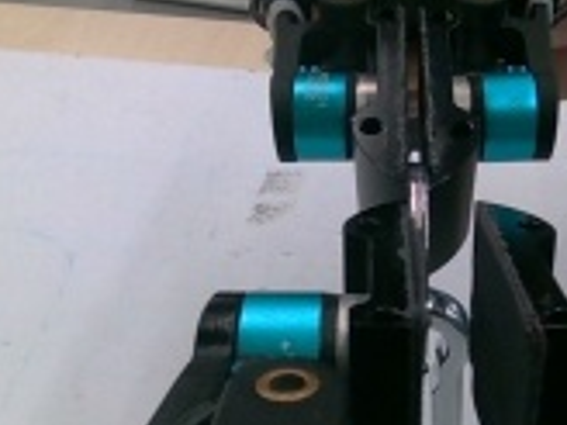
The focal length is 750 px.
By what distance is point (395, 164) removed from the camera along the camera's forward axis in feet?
0.408

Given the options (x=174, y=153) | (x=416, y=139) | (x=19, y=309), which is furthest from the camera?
(x=174, y=153)

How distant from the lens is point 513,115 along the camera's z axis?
12.4 cm

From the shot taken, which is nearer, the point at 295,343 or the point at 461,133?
the point at 295,343

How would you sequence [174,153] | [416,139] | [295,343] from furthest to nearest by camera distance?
[174,153] > [416,139] > [295,343]

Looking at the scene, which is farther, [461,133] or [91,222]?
[91,222]

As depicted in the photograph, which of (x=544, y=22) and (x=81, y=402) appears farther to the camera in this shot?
(x=81, y=402)

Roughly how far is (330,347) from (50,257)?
345mm

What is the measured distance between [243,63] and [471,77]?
1.536 feet

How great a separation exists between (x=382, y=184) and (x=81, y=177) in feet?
1.151

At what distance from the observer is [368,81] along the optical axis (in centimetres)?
13.7

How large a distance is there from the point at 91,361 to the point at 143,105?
0.722 feet

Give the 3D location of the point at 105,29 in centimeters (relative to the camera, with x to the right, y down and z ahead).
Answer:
(-14.2, -14.9, 63.5)

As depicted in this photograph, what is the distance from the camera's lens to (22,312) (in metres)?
0.369

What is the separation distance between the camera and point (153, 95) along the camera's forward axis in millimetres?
525

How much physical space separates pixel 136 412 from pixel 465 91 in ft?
0.784

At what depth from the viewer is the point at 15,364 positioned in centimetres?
34.6

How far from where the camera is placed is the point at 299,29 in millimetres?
147

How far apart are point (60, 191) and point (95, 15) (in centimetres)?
26.6

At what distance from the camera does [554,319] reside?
0.074m

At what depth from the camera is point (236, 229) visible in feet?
1.367

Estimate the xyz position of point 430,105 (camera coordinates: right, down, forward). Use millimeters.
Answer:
(26, -19, 129)

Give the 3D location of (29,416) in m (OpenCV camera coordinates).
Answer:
(-0.104, 0.085, 0.324)
